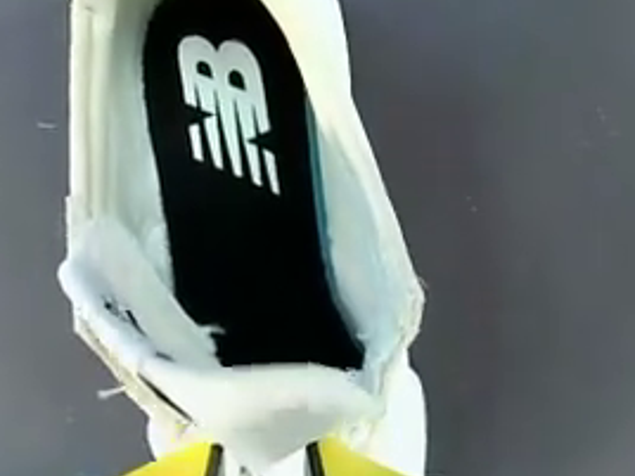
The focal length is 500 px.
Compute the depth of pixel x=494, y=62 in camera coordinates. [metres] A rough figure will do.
Maybe 0.20 m.
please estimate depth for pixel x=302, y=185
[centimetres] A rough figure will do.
The camera is 17 cm from pixel x=302, y=185.
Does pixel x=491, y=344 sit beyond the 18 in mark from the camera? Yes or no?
no
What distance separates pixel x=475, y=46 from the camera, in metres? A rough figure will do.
0.20 m, roughly.
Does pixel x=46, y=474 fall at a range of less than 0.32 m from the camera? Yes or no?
yes
